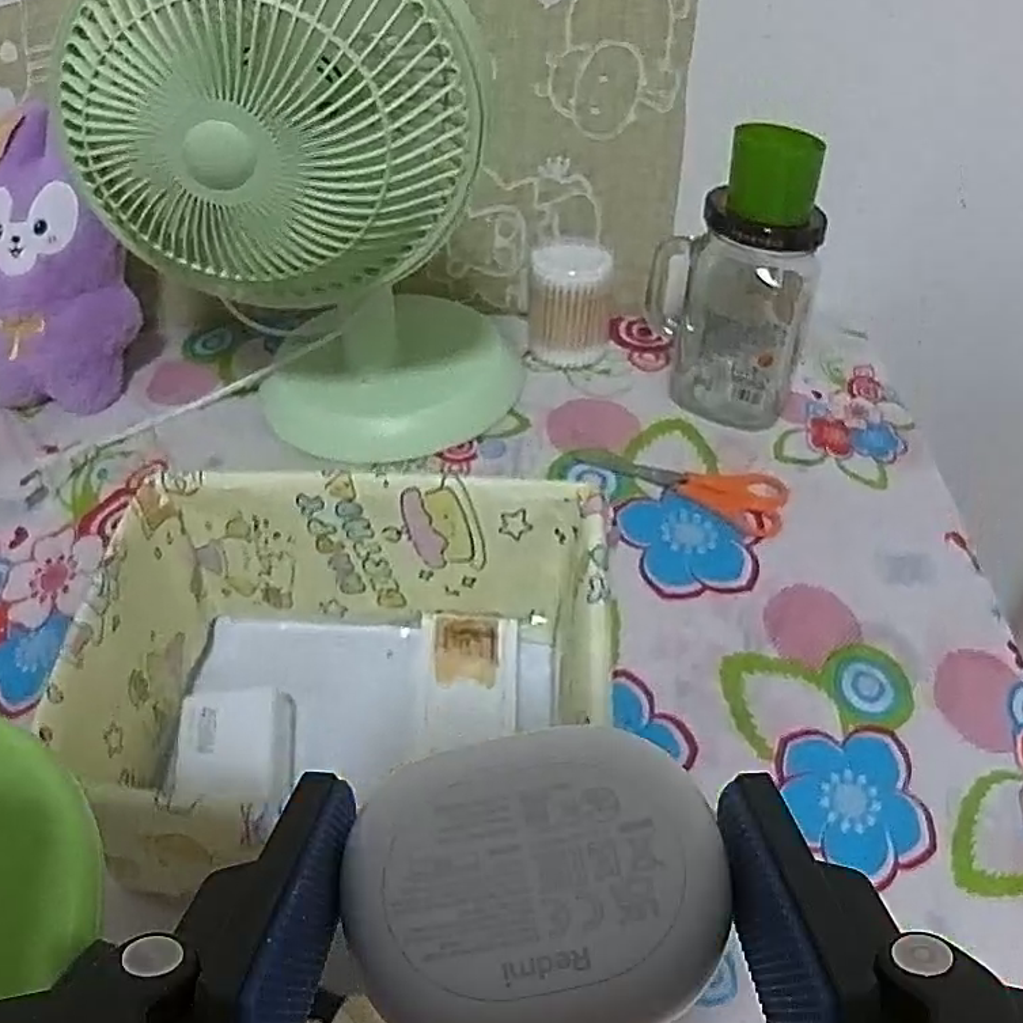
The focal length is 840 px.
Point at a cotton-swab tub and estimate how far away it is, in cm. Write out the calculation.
Position in the image: (571, 304)
Endpoints: (527, 299), (611, 304)
Apparent size = sqrt((611 - 527)^2 + (304 - 299)^2) = 84 px
Actual size ≈ 5.6 cm
Distance from the camera = focal length * actual size / apparent size = 840 * 5.6 / 84 = 56.0 cm
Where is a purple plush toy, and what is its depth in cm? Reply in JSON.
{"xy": [48, 277], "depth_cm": 46.3}
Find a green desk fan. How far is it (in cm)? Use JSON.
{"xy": [272, 155], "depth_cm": 30.9}
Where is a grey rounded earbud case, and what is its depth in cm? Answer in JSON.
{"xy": [537, 902], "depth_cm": 9.9}
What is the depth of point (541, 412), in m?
0.525
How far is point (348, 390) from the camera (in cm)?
50.4
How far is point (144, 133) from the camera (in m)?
0.303
